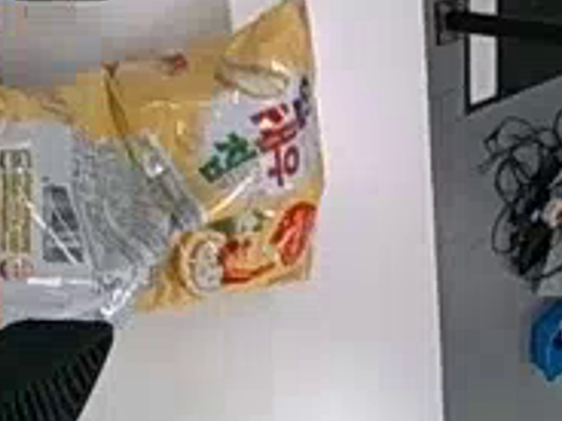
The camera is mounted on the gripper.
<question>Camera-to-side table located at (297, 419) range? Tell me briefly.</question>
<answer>54.6 cm.</answer>
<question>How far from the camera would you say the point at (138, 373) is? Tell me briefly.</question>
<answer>The camera is 44.4 cm from the point at (138, 373).</answer>
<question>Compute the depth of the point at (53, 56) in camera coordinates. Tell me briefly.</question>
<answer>Close to 34.4 cm.</answer>
